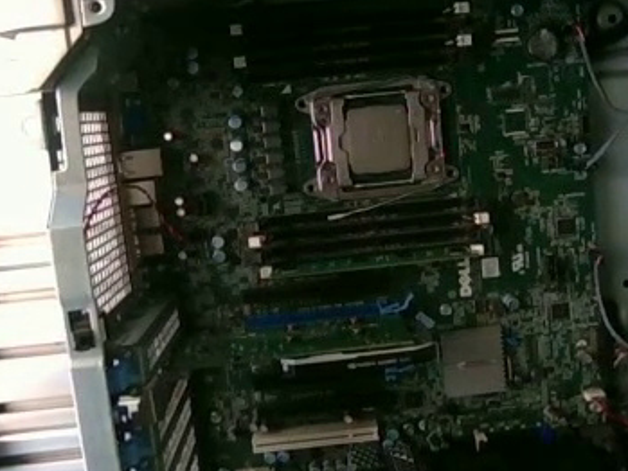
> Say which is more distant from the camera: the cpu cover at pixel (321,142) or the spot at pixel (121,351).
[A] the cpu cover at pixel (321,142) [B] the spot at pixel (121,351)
A
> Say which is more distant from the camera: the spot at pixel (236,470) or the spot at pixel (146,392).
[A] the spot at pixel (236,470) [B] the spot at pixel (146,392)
A
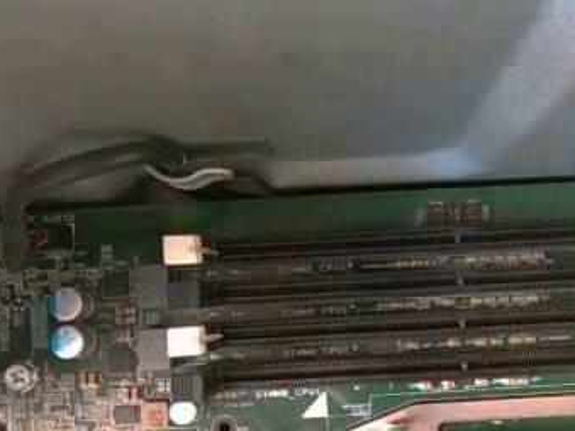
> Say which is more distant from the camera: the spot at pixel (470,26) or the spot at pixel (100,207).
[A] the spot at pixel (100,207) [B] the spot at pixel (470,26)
A
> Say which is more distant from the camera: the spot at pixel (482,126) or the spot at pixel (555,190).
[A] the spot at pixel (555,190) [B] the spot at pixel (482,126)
A
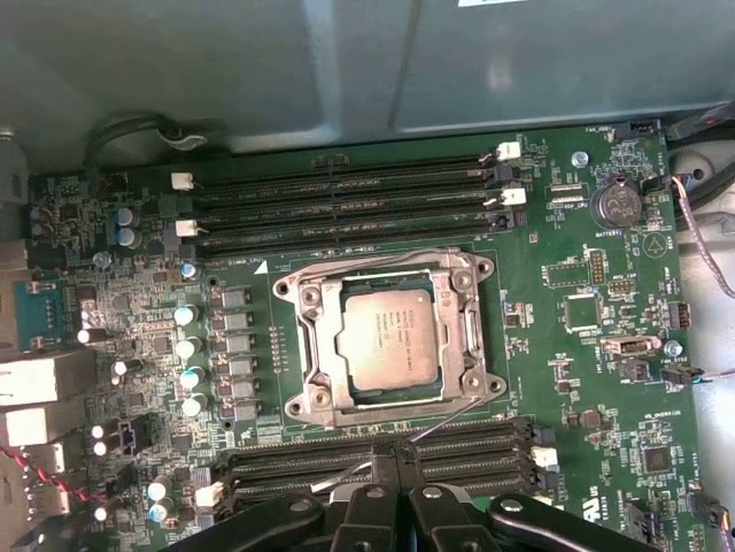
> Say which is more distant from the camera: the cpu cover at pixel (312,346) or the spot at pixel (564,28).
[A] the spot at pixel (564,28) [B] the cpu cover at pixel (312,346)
B
